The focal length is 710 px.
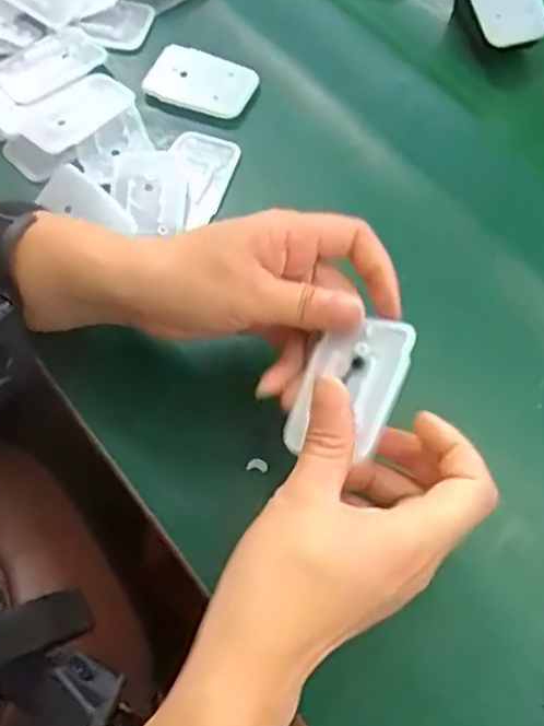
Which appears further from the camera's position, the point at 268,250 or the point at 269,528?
the point at 268,250

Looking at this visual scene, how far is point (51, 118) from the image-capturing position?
1.402 feet

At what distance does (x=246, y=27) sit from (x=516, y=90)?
0.178 m

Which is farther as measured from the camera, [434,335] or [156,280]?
[434,335]

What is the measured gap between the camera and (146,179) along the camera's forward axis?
418 millimetres

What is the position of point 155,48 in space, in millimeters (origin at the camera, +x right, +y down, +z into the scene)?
(-75, -202, 467)

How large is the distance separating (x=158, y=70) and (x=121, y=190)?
0.308ft

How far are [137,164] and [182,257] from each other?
138mm

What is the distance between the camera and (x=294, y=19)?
19.03 inches

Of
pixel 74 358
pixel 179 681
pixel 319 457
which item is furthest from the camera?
pixel 74 358

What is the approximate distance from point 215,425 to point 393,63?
0.267 meters

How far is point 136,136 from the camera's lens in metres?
0.441

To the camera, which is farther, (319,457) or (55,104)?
(55,104)

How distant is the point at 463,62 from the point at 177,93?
183 mm

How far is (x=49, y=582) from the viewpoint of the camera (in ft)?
1.168

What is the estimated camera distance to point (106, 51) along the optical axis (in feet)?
1.501

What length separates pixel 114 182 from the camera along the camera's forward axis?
1.365 ft

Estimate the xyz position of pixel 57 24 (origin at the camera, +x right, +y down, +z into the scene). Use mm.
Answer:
(-136, -213, 457)

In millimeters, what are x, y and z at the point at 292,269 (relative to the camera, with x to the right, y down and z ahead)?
(9, -42, 327)

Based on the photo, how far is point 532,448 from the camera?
43.6 cm

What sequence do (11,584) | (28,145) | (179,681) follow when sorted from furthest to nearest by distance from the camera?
(28,145) > (11,584) > (179,681)

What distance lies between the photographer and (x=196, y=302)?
0.313 meters

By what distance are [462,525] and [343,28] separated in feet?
1.175
